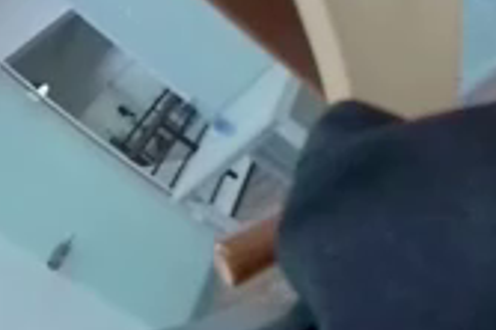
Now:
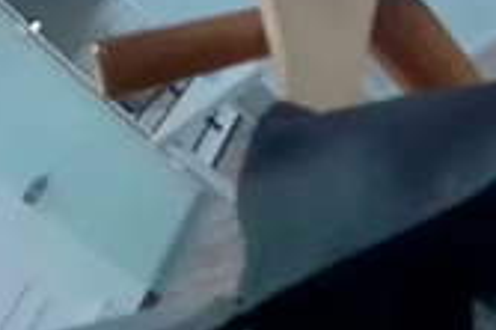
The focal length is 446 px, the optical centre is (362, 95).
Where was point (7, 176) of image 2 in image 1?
[30, 244]
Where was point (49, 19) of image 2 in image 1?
[55, 82]
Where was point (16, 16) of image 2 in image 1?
[24, 82]
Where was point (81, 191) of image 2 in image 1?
[104, 252]
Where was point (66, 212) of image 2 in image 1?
[91, 274]
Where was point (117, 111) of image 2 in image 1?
[133, 168]
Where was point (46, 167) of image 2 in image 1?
[68, 232]
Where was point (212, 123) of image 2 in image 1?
[229, 173]
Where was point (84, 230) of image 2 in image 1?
[111, 289]
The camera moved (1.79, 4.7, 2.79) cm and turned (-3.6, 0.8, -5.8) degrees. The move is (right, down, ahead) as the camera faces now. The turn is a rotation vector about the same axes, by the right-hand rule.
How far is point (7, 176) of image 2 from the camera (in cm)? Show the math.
Same point in image 1: (30, 244)
Lens distortion: too large to triangulate
Depth ≈ 208.1 cm
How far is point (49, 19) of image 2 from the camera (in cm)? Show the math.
Same point in image 1: (55, 82)
Lens distortion: too large to triangulate
Depth ≈ 280.1 cm
